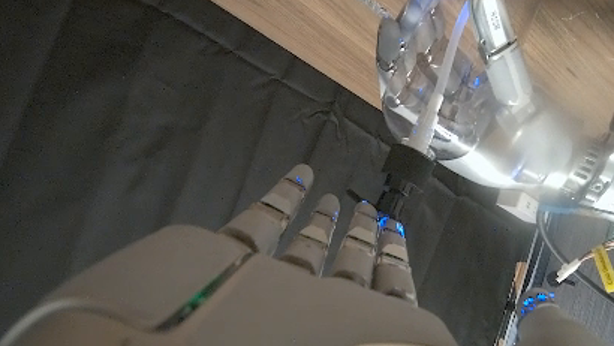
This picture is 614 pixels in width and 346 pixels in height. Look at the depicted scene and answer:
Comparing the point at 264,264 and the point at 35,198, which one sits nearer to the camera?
the point at 264,264

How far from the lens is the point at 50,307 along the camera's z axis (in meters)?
0.06

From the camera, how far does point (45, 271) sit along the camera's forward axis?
0.54 meters

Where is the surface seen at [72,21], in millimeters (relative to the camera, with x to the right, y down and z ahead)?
(-318, -194, 563)

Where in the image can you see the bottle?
[466,18]

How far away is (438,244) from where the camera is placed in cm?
81.3

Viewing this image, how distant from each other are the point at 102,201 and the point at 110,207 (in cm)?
1.2

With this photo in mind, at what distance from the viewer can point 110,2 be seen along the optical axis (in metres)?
0.58

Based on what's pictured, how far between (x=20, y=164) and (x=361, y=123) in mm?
539

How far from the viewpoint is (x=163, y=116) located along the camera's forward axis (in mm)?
599

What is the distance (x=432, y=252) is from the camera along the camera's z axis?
804 millimetres

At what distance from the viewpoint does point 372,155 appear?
0.74 metres

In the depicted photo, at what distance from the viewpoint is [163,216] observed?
596 mm

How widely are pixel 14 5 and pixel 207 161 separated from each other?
0.29m

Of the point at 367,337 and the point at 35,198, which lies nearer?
the point at 367,337

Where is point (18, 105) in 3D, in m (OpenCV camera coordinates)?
(-0.372, -0.079, 0.541)

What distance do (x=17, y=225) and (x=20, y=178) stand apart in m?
0.06

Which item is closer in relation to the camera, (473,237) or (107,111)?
(107,111)
